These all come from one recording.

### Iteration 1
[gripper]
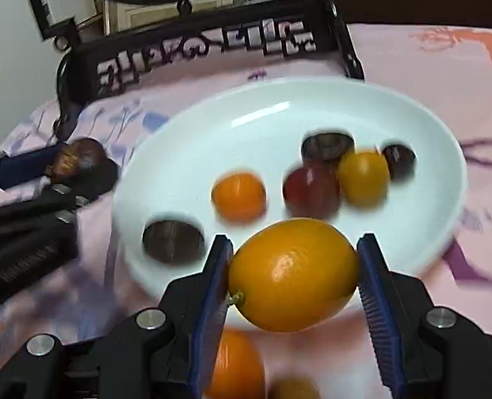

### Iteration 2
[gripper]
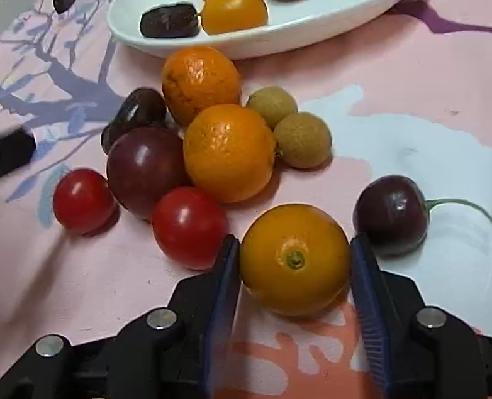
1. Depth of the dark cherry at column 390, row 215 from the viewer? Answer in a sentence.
From where the picture was taken, the dark cherry at column 390, row 215 is about 12 cm away.
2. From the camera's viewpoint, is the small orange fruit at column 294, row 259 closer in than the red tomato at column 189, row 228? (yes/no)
yes
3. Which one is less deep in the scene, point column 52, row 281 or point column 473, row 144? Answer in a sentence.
Of point column 52, row 281 and point column 473, row 144, the one in front from the camera's view is point column 473, row 144.
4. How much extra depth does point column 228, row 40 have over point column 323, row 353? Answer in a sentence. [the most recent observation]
Behind point column 323, row 353, at a greater camera distance, sits point column 228, row 40, by 7 cm.
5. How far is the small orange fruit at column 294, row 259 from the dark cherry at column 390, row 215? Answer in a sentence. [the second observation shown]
The segment joining the small orange fruit at column 294, row 259 and the dark cherry at column 390, row 215 has a length of 3 cm.
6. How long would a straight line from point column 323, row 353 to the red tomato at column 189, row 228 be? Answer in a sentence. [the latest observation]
A string stretched from point column 323, row 353 to the red tomato at column 189, row 228 would measure 6 cm.
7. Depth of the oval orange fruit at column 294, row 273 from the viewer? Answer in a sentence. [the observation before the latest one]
The depth of the oval orange fruit at column 294, row 273 is 10 cm.
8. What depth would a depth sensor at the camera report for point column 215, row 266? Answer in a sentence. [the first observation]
From the lens, point column 215, row 266 is about 10 cm away.
